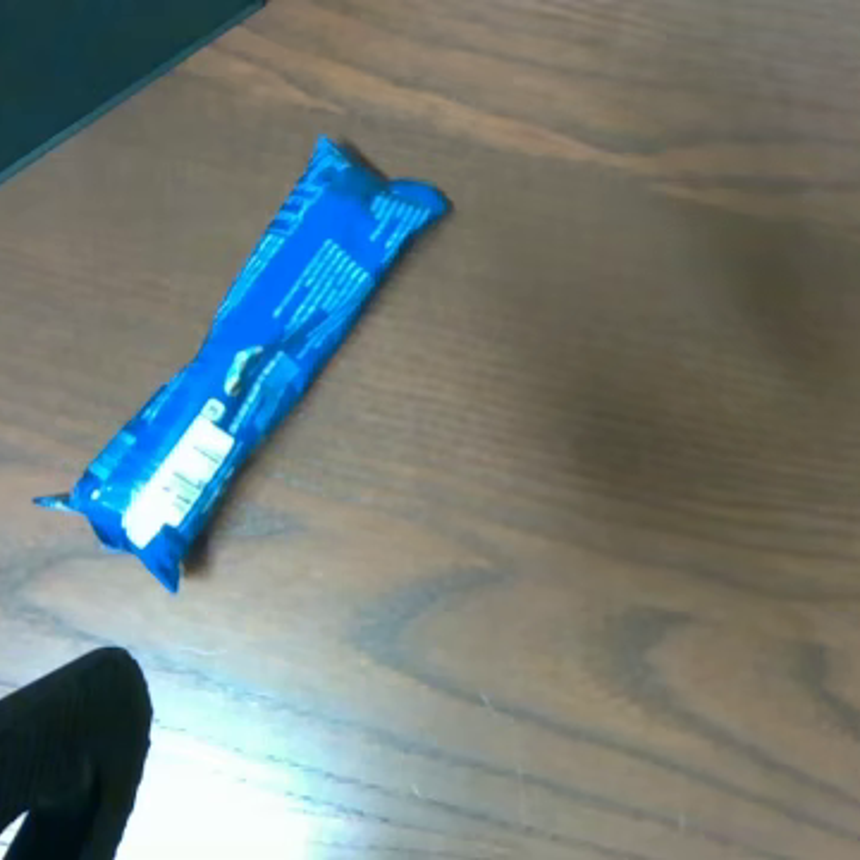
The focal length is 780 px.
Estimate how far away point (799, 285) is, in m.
0.345
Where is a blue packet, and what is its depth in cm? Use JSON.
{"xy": [352, 216], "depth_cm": 28.6}
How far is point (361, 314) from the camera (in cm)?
32.3
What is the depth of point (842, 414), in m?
0.333
